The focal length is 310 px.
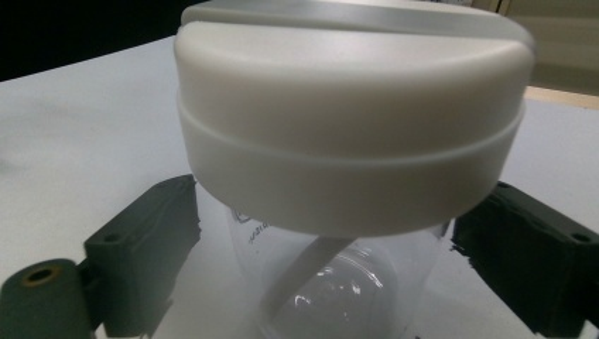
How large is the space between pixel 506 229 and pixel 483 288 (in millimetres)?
88

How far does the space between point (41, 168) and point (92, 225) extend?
0.089 metres

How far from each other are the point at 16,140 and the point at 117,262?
0.289 meters

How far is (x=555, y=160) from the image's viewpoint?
220 mm

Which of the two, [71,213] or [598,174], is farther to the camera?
[598,174]

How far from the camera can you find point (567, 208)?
180 millimetres

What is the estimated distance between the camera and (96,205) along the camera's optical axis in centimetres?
19.1

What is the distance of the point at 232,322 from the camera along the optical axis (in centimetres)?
13.0

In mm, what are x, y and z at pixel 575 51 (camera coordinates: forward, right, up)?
(1123, 1022, 438)

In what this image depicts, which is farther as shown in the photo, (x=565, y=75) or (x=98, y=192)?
(x=565, y=75)

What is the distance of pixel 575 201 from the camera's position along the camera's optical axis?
0.609 feet

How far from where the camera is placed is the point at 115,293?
0.184 feet

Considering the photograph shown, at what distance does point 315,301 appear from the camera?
12.8cm

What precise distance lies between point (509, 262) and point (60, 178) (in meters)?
0.260

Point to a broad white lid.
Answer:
(349, 120)

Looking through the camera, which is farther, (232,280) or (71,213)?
(71,213)

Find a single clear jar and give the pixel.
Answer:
(339, 281)

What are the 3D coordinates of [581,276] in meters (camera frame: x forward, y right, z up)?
(0.059, 0.054, -0.020)

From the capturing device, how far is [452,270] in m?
0.148
